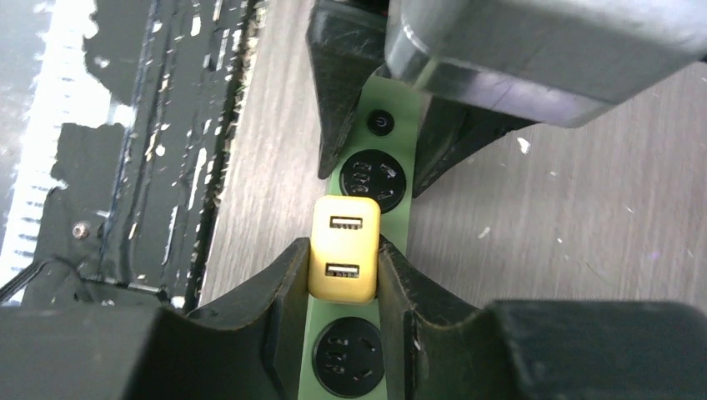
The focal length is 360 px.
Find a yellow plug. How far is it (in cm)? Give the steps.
Position in the image: (347, 216)
Edge pixels: (341, 301), (347, 197)
Size in the image = sqrt((347 - 341)^2 + (301 - 197)^2) = 104 px
Real size: about 3.8 cm
Distance from the camera = focal length * real size / size in the image = 360 * 3.8 / 104 = 13.2 cm
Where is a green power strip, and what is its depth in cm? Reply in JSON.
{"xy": [388, 96], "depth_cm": 19.9}
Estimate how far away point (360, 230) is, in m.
0.134
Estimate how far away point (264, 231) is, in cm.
23.8
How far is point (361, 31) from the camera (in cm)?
9.7
